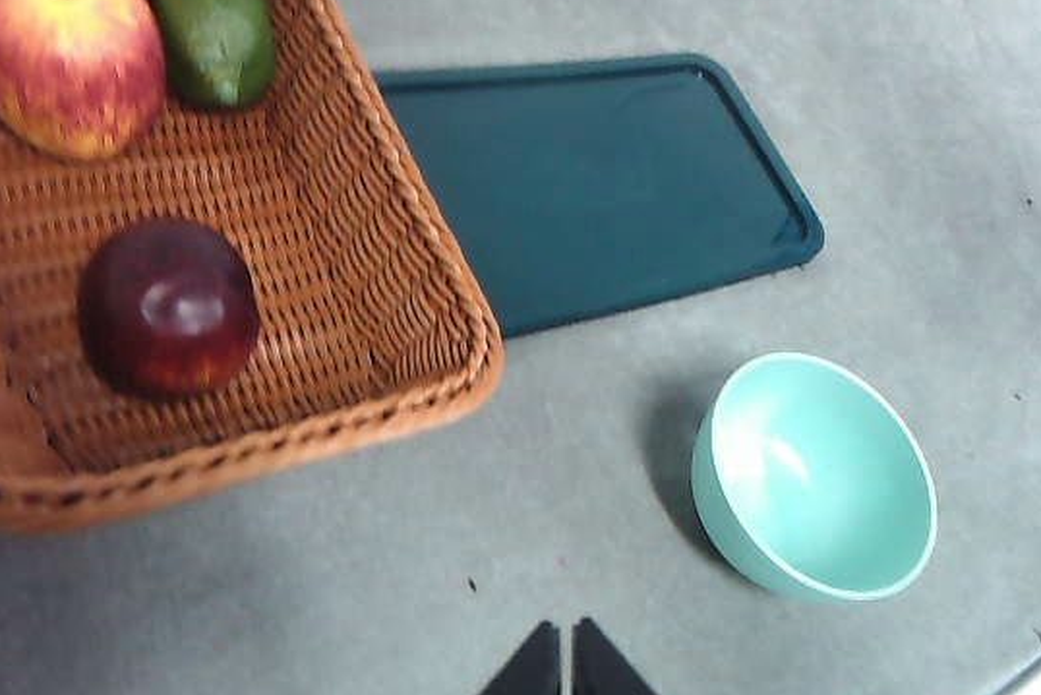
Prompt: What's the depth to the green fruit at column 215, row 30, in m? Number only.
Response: 0.374

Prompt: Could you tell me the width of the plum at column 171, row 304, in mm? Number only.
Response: 61

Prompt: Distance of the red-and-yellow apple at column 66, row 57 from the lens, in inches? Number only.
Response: 12.8

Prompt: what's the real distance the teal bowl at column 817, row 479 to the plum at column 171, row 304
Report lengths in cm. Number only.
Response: 31.6

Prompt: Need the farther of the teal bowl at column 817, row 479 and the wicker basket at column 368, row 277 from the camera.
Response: teal bowl

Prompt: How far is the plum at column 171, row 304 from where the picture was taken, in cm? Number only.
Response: 30.4

